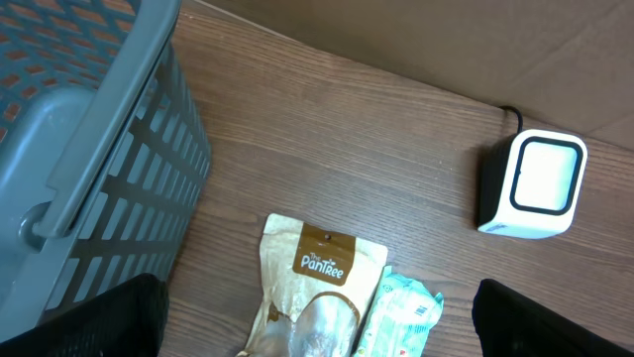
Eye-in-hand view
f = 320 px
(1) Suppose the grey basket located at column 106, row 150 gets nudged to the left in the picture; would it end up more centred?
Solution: no
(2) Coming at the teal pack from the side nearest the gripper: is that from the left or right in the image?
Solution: left
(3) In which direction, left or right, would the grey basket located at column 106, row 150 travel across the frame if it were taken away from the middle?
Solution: left
